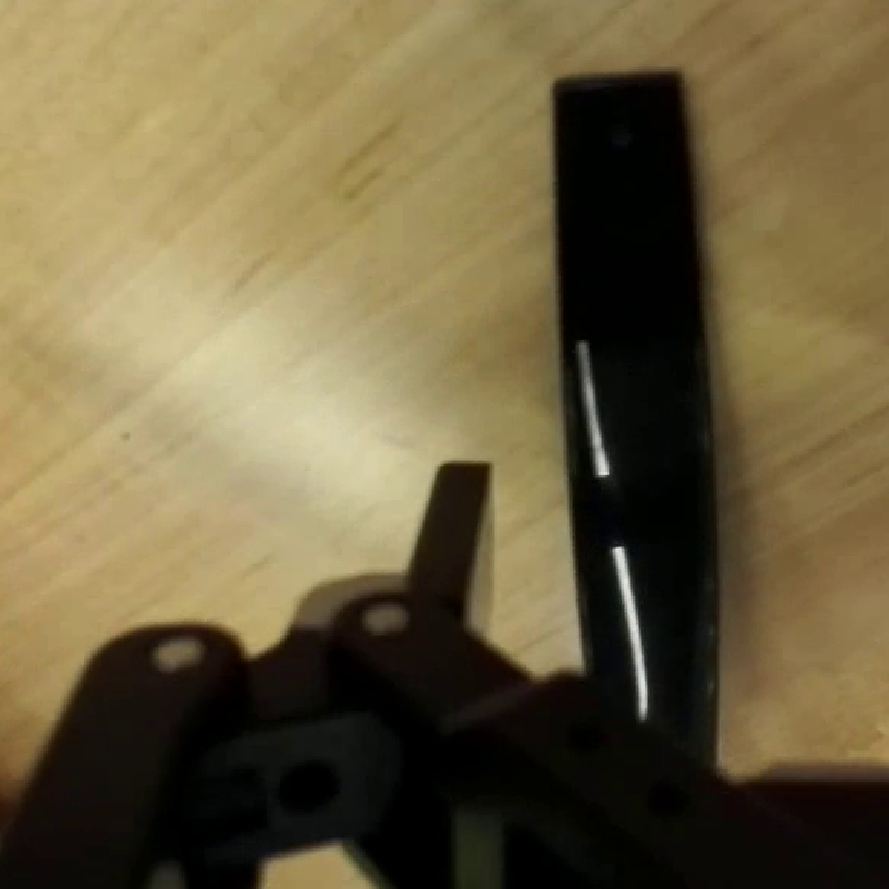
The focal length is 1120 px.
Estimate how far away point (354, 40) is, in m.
0.144
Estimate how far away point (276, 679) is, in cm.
11.0
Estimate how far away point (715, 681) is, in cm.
19.0
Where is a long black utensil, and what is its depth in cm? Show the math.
Location: (638, 406)
Opposite edges: (565, 424), (713, 417)
Apparent size = √((713 - 565)² + (424 - 417)²) = 148 px
Actual size ≈ 2.2 cm
Distance from the camera = focal length · actual size / apparent size = 1120 · 2.2 / 148 = 16.6 cm
